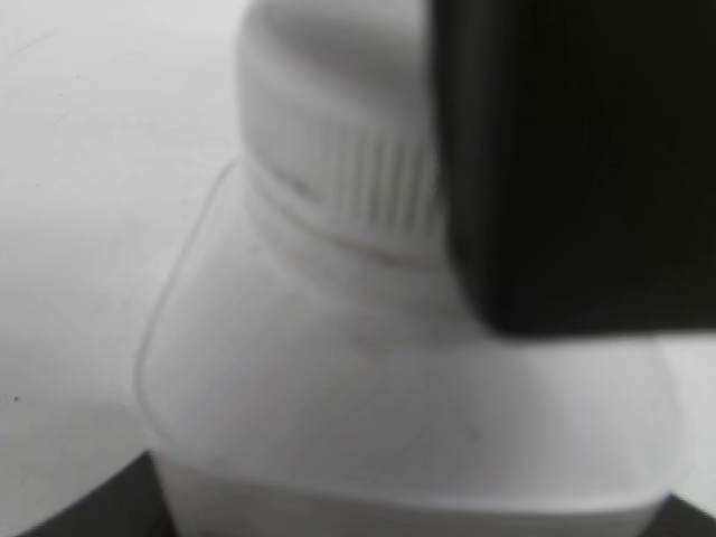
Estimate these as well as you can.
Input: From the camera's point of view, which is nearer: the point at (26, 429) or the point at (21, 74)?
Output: The point at (26, 429) and the point at (21, 74) differ in depth, and the closer of them is the point at (26, 429).
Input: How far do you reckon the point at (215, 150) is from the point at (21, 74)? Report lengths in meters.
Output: The point at (215, 150) and the point at (21, 74) are 0.119 m apart.
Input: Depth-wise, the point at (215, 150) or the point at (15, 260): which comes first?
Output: Between the point at (215, 150) and the point at (15, 260), the one that comes first in depth is the point at (15, 260).
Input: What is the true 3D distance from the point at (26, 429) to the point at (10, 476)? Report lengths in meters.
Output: A straight line from the point at (26, 429) to the point at (10, 476) would be 0.013 m long.
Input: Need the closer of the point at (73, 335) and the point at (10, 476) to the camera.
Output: Looking at the point at (73, 335) and the point at (10, 476), what sits nearer the lens is the point at (10, 476).
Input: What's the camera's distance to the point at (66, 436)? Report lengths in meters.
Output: The camera is separated from the point at (66, 436) by 0.145 m.
